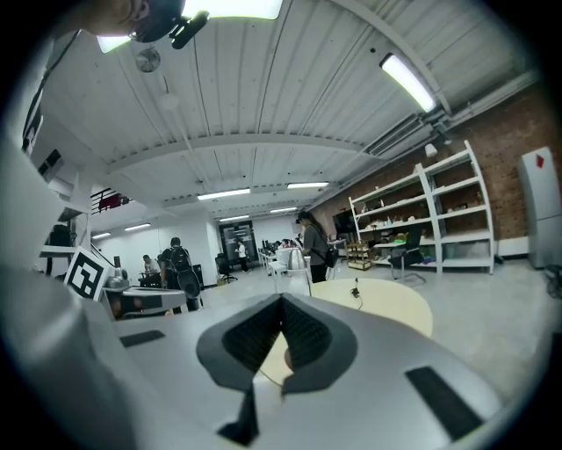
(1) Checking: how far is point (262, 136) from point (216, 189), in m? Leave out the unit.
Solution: 2.11
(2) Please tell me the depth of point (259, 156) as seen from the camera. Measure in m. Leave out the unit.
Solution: 2.37
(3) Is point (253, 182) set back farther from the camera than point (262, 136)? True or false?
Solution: True
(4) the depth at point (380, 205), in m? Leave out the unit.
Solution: 2.71
